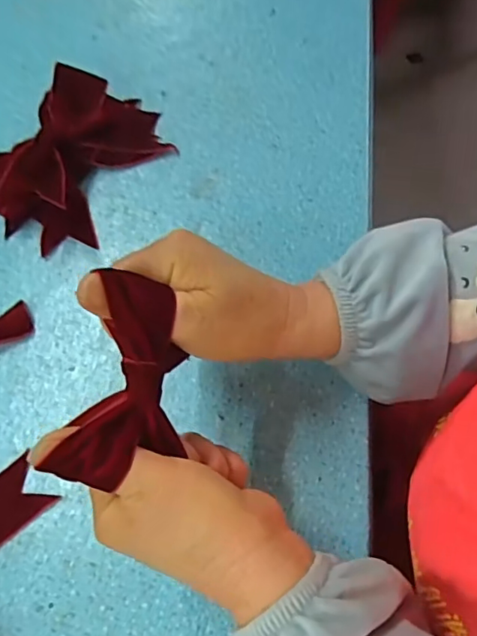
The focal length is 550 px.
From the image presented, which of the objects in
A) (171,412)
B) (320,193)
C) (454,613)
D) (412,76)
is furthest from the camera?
(412,76)

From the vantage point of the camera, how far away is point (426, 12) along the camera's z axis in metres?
1.366

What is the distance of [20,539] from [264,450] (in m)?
0.156

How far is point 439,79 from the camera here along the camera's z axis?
1.473 metres

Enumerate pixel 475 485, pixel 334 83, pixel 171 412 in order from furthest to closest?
pixel 334 83 > pixel 171 412 > pixel 475 485

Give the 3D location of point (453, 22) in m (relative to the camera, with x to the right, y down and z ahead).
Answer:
(0.532, -0.722, 1.376)

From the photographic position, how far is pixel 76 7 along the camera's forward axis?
516 millimetres

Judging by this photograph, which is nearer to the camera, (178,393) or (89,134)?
(178,393)

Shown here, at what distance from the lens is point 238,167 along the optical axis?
0.431 metres

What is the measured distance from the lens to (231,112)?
456 mm

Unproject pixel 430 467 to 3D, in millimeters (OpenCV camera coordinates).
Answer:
(99, 77, 270)

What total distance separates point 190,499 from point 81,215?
0.258 meters

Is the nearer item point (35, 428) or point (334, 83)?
point (35, 428)

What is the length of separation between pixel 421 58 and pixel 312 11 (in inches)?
44.10

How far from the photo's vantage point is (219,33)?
0.490 m

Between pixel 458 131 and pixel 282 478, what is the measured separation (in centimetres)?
143.4

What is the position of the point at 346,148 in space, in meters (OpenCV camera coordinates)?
(0.083, -0.128, 0.426)

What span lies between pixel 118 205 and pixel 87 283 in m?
0.201

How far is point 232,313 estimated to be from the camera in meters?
0.265

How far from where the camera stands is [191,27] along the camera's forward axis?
49.4 centimetres

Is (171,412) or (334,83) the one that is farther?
(334,83)

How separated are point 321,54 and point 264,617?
0.430 m

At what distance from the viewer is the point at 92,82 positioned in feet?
1.463
